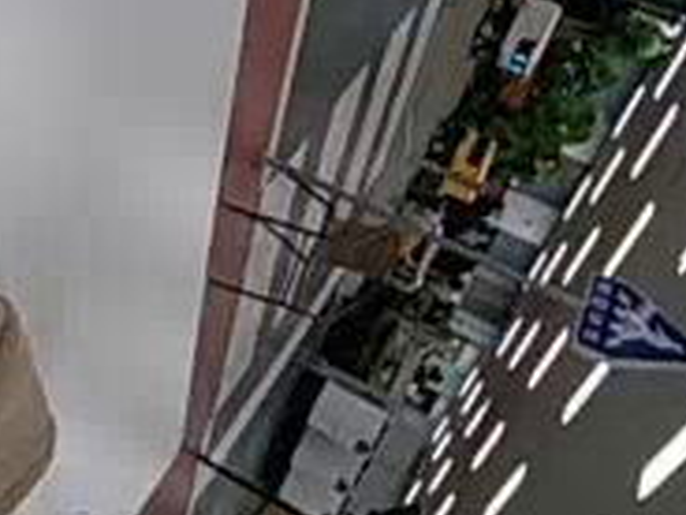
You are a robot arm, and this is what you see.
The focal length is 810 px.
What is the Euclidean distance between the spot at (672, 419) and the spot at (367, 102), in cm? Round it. 284
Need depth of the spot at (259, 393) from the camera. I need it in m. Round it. 6.41
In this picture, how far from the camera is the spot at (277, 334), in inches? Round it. 235
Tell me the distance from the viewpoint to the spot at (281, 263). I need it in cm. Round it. 501
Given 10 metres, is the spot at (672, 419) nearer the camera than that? yes
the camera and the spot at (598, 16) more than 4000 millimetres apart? yes
